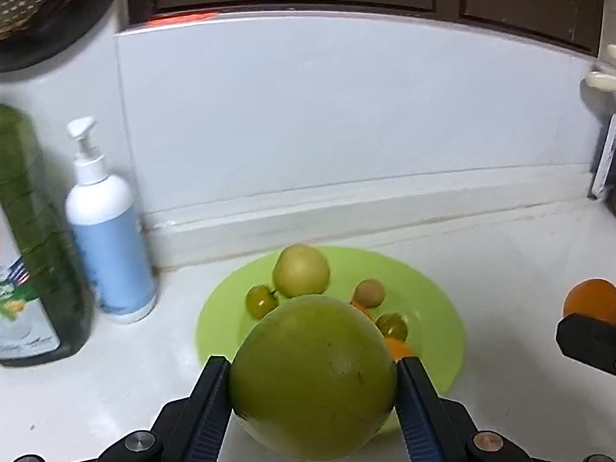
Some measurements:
**After the wrist spins the camera half a turn around its viewing axis, where would the large green fruit at (311, 374) be relative to the green dish soap bottle at (3, 245): left or right?**
Left.

**Would the green plate at (435, 327) appear on the right or left if this photo were shown unmirrored?**
Right.

**First claim: the green dish soap bottle at (3, 245) is not nearer the camera than the large green fruit at (311, 374). Second claim: the large green fruit at (311, 374) is not nearer the camera than the green dish soap bottle at (3, 245). Which is accurate, the first claim or the second claim?**
The first claim.

**If a cursor that belongs on the green dish soap bottle at (3, 245) sat on the large green fruit at (311, 374) instead, which way would it be off, right or left?**
Right.

**Moving sideways, through which edge could the green plate at (435, 327) leave the frame after the shorter trip: right or left?**
Right.

**If they were exactly equal in size, which would fill less of the frame: the large green fruit at (311, 374) or the green dish soap bottle at (3, 245)?**
The green dish soap bottle.

